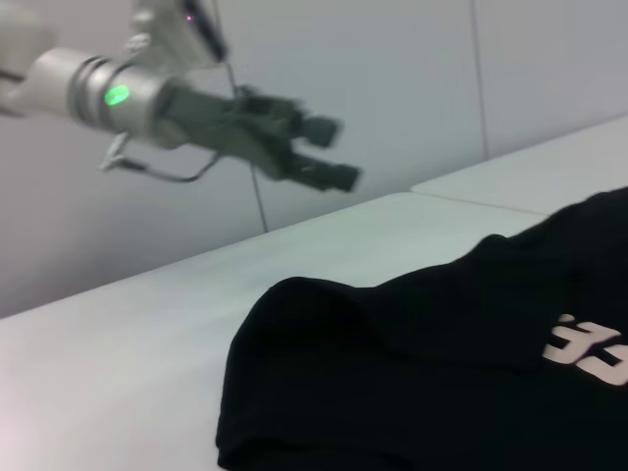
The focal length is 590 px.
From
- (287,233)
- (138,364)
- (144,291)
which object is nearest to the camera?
(138,364)

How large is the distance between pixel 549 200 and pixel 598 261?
0.713ft

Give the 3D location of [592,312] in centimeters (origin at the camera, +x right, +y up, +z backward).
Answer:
(18.9, -5.3, -41.6)

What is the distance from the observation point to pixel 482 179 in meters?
0.870

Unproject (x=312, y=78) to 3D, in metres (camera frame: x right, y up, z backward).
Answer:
(-0.011, 0.232, -0.874)

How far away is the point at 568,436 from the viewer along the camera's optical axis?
29.9cm

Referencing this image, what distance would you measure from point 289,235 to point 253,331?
347 millimetres

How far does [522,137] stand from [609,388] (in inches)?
30.33

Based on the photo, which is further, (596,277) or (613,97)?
(613,97)

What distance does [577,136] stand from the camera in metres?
1.017

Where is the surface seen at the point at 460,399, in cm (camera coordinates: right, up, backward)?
(8.2, -9.5, -34.8)

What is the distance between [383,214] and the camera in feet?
2.607

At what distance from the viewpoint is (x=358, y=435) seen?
33.4cm

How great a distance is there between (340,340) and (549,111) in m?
0.763

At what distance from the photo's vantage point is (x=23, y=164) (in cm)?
74.3

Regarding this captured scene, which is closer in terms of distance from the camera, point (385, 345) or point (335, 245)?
point (385, 345)

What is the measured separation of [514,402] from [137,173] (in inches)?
23.96

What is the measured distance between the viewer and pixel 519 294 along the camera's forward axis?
462mm

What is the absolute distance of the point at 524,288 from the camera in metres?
0.472

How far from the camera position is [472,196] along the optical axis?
789 mm

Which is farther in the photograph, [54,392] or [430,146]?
[430,146]

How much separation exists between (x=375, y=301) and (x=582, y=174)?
445 mm

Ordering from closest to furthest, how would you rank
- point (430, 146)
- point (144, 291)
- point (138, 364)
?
point (138, 364), point (144, 291), point (430, 146)
